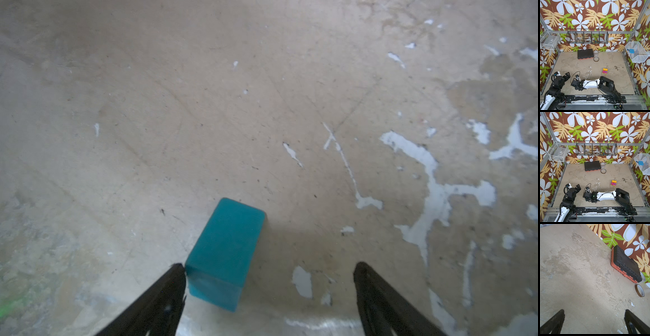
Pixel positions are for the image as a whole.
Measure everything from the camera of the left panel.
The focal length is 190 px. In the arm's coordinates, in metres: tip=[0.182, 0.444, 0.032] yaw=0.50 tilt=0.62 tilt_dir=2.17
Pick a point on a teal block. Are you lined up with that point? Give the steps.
Teal block: at (224, 250)
Spot straight below the gripper: (269, 261)
Error right in the picture ≈ -0.021 m
Error up in the picture ≈ 0.012 m
Picture right, in the arm's axes = (cos(yaw), sin(yaw)) = (cos(0.50), sin(0.50)) = (0.878, 0.479)
Picture up, in the arm's axes = (-sin(yaw), cos(yaw)) = (-0.479, 0.878)
Move = error right × picture right + error up × picture up = -0.021 × (0.878, 0.479) + 0.012 × (-0.479, 0.878) = (-0.024, 0.000) m
New position = tip + move = (0.182, 0.444) + (-0.024, 0.000) = (0.158, 0.444) m
Length of the move = √((-0.024)² + 0.000²) = 0.024 m
Lined up (within 0.02 m)? 0.024 ≥ 0.02, so no
